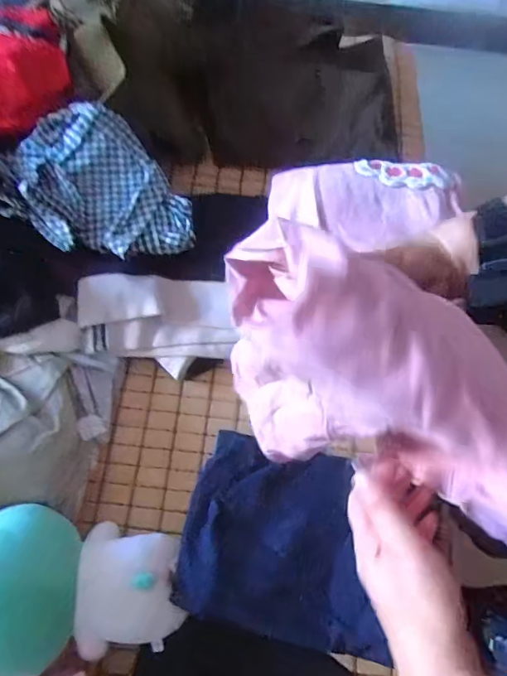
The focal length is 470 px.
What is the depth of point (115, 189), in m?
0.565
